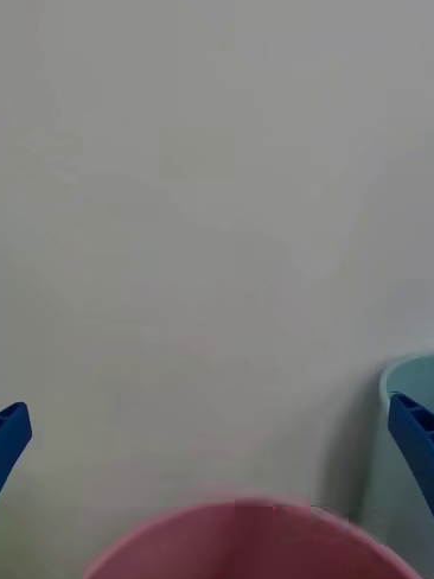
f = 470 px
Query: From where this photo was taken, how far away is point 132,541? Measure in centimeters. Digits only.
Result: 21.7
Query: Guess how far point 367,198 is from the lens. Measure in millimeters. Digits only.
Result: 318
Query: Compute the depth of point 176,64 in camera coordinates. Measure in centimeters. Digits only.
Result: 24.4
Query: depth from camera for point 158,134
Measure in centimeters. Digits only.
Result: 25.3
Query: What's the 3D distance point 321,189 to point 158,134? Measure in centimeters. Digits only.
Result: 11.4
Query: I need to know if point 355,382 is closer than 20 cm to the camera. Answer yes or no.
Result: No.
